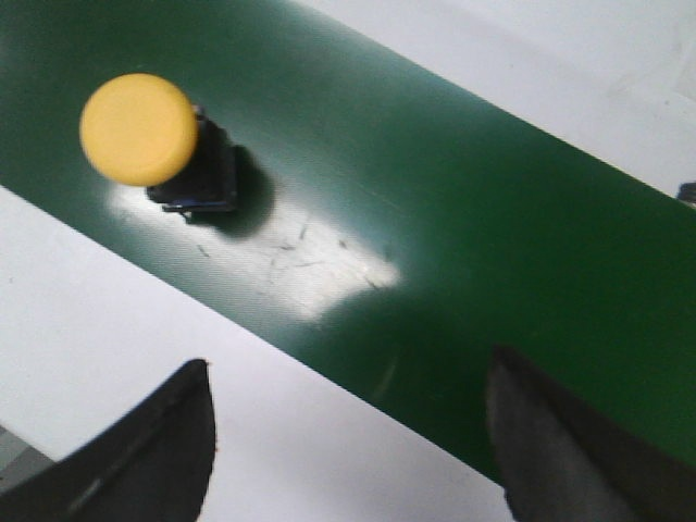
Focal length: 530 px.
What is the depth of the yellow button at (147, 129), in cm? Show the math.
Real size ~ 3.6 cm
Edge pixels: (81, 129), (196, 129)
Size in pixels = 196 - 81 = 115 px
Distance = focal length * real size / size in pixels = 530 * 3.6 / 115 = 16.6 cm
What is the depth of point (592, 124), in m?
0.317
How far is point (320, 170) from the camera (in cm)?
25.1
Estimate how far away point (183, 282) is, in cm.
24.9
